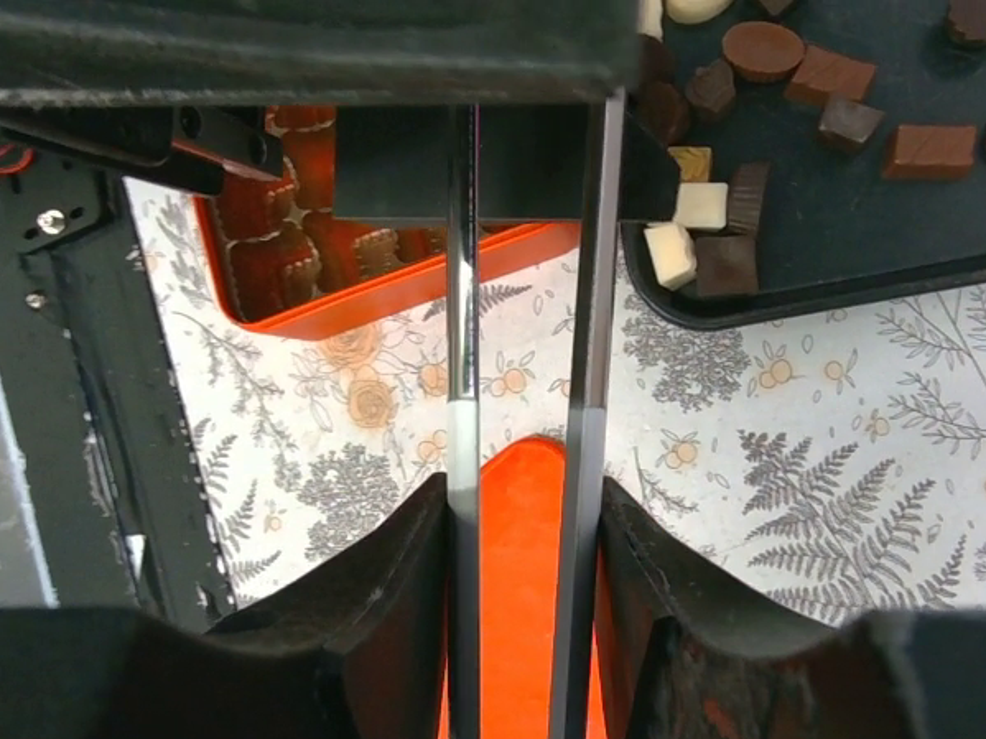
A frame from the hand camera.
1. Is the orange box near x=522, y=246 less than 41 centimeters away from the gripper tips or not? (yes/no)
yes
2. What lateral offset separates the chocolate near x=764, y=50 from the gripper's fingertips? Answer in cm.
right 11 centimeters
3. how far r the fingers from the black tray near x=866, y=239
Answer in cm.
~26 centimeters
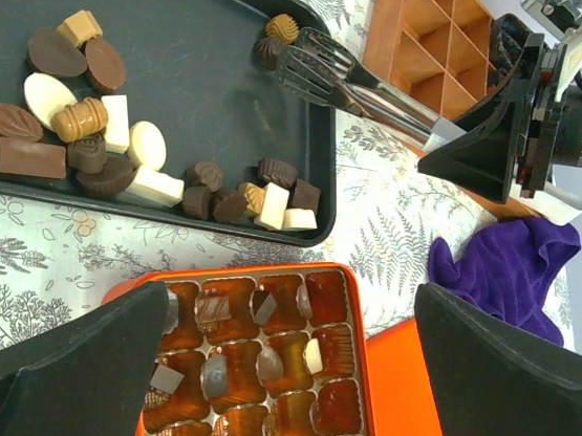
4. Is the black tray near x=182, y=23 less than 20 centimeters away from the gripper tips or not? (yes/no)
no
5. What lateral offset separates the chocolate near x=25, y=157 from the gripper's fingertips? Answer in cm.
left 16 centimeters
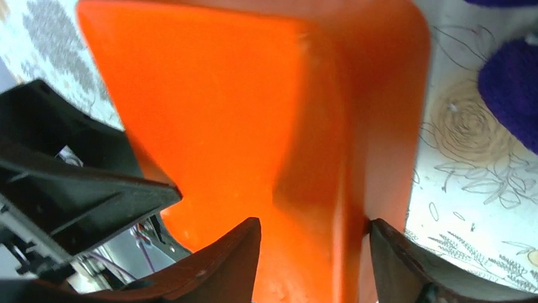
6. Is the orange box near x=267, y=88 less than 10 centimeters away from the gripper tips or not? (yes/no)
yes
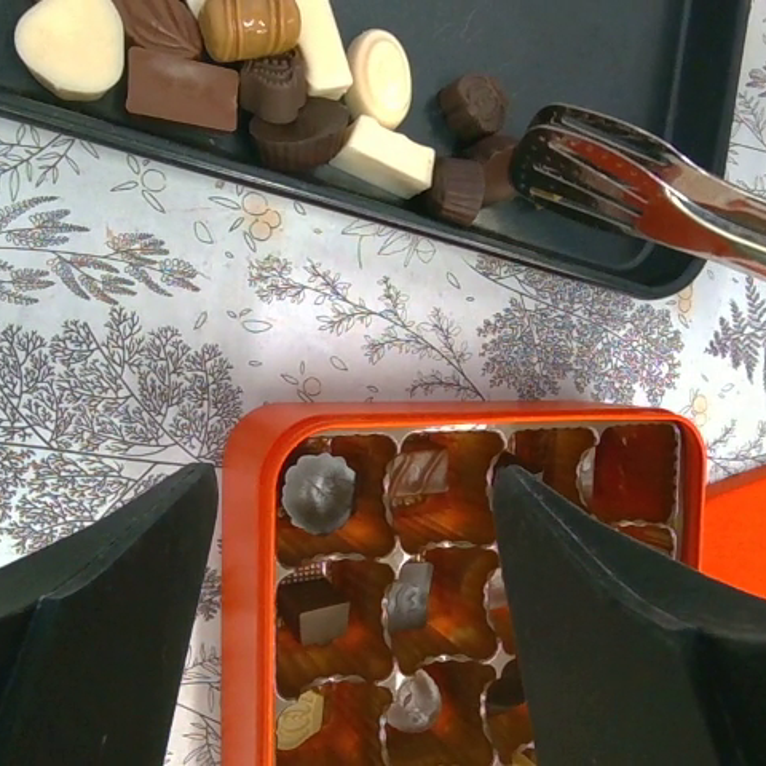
7. Is the orange compartment box near x=326, y=682 less than 20 centimeters away from the gripper tips or not? (yes/no)
yes
